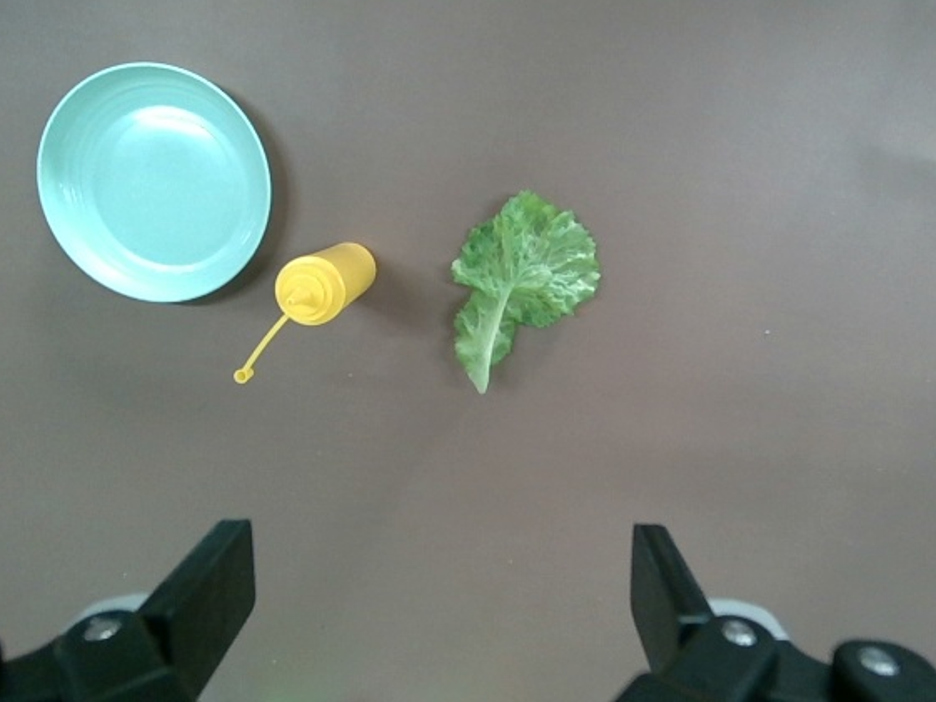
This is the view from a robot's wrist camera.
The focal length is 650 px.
(1) Would pushing the green lettuce leaf to the left, as seen from the camera, move it toward the yellow squeeze bottle at (317, 284)?
Solution: yes
(2) The yellow squeeze bottle at (317, 284) would end up on which side, left or right, if the picture were turned through 360°?
Solution: left
(3) Swiping the green lettuce leaf away from the gripper: right or left, from the camera's view?
Solution: right
